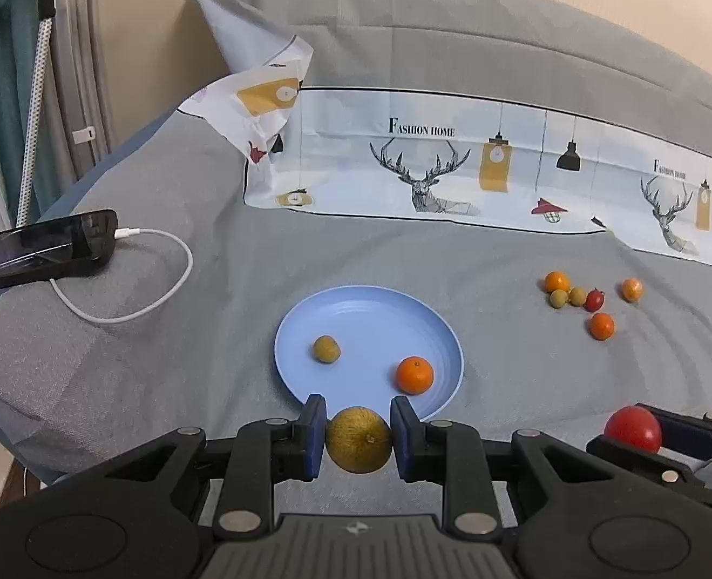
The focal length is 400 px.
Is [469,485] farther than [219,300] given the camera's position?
No

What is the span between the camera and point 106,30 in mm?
699

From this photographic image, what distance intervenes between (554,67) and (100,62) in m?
1.029

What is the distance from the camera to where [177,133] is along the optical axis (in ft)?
1.528

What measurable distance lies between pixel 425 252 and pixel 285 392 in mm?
312

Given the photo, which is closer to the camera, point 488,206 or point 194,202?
point 194,202

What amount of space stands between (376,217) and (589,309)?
36.3 centimetres

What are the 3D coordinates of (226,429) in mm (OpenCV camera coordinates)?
(-121, 128, 343)

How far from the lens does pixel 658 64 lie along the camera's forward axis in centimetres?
59.3

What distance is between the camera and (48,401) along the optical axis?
0.619 feet

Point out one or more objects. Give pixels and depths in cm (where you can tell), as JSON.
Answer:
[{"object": "brownish-yellow round fruit", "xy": [359, 439], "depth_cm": 12.3}, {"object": "black phone", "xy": [40, 250], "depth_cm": 25.4}, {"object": "small green-brown fruit", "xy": [326, 349], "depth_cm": 40.4}, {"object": "white charging cable", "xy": [190, 261]}, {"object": "small orange", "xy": [414, 375], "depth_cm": 38.2}, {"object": "blue plate", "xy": [367, 320], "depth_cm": 46.2}]

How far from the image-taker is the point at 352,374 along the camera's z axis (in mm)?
406

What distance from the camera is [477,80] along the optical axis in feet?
2.136

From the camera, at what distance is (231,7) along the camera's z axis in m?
0.569

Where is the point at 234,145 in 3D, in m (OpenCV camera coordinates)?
(-0.175, -0.209, 0.536)

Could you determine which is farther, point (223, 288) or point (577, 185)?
point (577, 185)

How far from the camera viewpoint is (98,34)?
27.04 inches

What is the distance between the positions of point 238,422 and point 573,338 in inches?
16.57
